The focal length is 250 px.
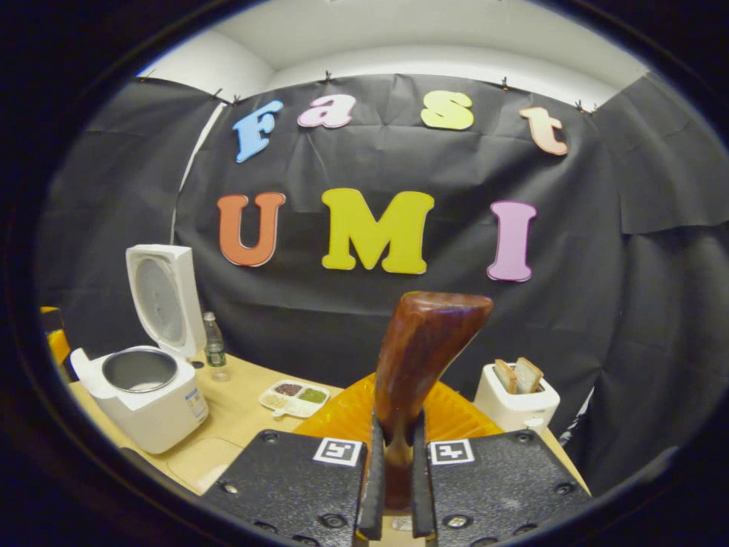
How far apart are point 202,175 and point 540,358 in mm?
1550

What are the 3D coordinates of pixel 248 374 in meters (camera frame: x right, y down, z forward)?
(-0.374, 0.349, 0.647)

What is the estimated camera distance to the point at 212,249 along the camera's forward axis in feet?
2.674

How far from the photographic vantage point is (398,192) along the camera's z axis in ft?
2.518

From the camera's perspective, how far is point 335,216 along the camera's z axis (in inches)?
31.39

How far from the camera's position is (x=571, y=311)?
62.1 centimetres

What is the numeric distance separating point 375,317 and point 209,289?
653mm

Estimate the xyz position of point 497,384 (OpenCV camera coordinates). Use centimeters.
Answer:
(24.9, 24.6, 37.6)

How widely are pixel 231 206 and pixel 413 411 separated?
3.185ft

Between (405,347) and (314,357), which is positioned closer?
(405,347)

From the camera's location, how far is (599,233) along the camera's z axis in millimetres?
586

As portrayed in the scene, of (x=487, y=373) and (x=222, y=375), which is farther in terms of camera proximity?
(x=222, y=375)

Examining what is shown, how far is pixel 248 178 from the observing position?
0.812 m

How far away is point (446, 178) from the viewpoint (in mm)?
735

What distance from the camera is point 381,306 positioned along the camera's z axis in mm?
795

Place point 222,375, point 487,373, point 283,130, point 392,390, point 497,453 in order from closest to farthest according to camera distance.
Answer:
1. point 497,453
2. point 392,390
3. point 487,373
4. point 222,375
5. point 283,130

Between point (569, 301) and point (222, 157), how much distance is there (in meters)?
1.497

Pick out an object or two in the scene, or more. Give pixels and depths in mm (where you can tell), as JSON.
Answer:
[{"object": "open cooker", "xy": [149, 406]}, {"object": "bottle", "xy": [213, 346], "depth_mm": 541}]
